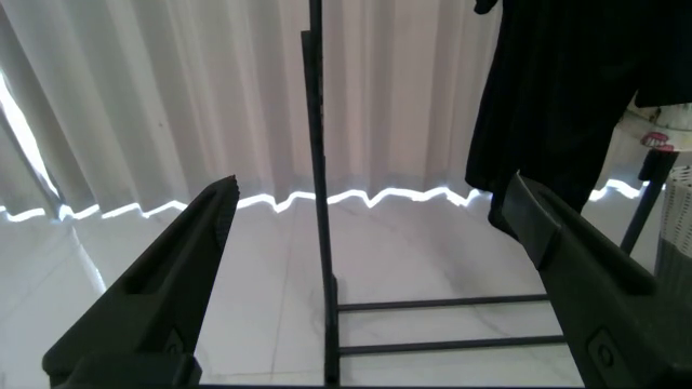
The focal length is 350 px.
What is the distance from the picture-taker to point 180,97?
3.952 ft

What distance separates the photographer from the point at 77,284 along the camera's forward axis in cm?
110.0

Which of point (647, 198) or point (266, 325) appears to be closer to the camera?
point (647, 198)

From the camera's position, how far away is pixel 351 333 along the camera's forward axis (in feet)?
3.155

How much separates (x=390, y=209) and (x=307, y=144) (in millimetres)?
417

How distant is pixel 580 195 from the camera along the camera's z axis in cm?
66.9

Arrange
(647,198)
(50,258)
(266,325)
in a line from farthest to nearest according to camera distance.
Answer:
(50,258) → (266,325) → (647,198)

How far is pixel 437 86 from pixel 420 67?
0.097 metres

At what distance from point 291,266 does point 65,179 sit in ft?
3.121

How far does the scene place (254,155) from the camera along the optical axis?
1346 mm

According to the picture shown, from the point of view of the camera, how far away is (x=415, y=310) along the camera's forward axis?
102.3 cm

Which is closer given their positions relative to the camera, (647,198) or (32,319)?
(647,198)

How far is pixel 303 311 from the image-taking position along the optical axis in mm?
1018

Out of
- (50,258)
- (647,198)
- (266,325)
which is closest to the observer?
(647,198)

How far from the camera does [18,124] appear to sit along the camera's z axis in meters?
1.222

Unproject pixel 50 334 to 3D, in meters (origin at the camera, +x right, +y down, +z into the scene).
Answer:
(-0.788, 0.375, 0.952)

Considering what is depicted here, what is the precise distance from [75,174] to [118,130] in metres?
0.287

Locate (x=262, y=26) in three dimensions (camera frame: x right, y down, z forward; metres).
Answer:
(-0.247, -0.533, 1.102)

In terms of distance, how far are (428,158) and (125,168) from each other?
3.783 ft

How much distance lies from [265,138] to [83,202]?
792 mm

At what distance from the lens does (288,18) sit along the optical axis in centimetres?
110.1

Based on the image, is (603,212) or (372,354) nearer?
(372,354)

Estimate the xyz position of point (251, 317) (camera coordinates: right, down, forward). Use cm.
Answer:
(-25.5, 34.5, 100.5)
